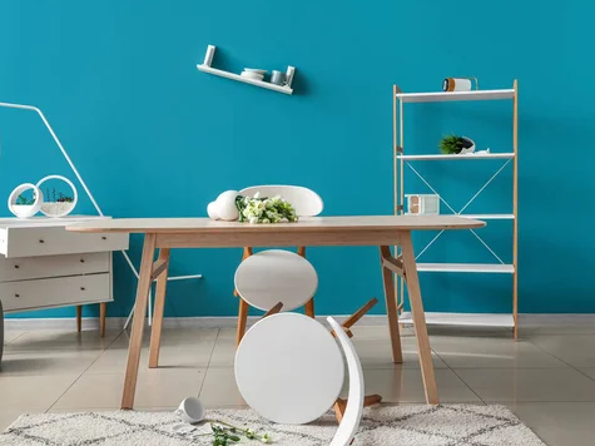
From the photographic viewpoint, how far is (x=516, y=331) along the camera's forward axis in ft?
11.8

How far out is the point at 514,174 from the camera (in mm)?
3627

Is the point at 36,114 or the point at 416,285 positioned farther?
the point at 36,114

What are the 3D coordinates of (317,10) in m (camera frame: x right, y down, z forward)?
(0.11, -1.17, 3.96)

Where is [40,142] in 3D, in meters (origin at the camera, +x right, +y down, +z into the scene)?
(-1.40, -0.44, 3.90)

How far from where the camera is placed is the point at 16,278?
340 cm

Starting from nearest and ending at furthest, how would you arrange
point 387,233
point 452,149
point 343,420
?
point 343,420 < point 387,233 < point 452,149

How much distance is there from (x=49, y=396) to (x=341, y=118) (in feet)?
7.13

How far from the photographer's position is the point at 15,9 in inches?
153

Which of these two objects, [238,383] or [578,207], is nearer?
[238,383]

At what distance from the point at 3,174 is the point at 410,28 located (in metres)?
2.37

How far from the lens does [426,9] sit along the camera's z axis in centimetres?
396

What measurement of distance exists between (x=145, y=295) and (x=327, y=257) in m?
1.76

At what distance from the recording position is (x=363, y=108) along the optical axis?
3.98 metres

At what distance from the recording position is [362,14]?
397cm

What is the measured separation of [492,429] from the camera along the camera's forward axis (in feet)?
6.95

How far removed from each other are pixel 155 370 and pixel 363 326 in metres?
1.37

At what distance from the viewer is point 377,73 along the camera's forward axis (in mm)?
3976

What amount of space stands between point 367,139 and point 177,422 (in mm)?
2217

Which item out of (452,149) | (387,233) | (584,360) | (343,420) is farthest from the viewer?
(452,149)

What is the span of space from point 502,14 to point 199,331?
94.0 inches

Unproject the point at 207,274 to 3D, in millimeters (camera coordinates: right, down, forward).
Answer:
(-503, 290, 3991)
